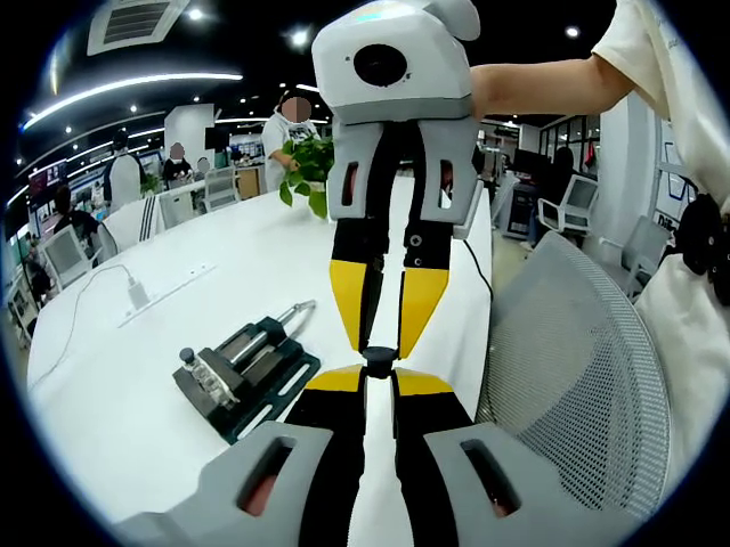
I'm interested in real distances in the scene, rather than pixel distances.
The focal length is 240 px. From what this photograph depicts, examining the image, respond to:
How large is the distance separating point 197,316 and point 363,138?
39.2 centimetres

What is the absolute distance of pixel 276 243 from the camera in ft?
2.000

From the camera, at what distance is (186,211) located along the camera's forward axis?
2.423 m

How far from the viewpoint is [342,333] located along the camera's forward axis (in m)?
0.323

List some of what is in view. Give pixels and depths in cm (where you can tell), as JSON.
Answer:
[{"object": "grey mesh chair", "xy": [582, 365]}, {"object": "small black rubber stopper", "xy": [379, 359], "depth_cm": 11.4}]

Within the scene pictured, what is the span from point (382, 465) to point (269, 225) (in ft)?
2.512

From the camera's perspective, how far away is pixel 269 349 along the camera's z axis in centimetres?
25.6

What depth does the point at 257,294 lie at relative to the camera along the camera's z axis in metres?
0.397

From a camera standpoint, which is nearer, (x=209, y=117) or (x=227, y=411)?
(x=227, y=411)

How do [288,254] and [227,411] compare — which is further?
[288,254]

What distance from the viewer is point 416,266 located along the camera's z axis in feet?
0.361

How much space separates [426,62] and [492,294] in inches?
16.14

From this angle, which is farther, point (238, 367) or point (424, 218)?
point (238, 367)

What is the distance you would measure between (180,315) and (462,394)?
0.457m

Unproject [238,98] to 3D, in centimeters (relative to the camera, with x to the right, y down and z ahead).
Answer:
(-323.2, -404.9, 407.1)

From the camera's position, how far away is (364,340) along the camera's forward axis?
0.121 m

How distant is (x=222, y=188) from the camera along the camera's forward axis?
2.785 metres

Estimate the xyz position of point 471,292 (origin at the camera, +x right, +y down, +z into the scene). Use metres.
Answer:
(0.178, 0.046, 0.414)
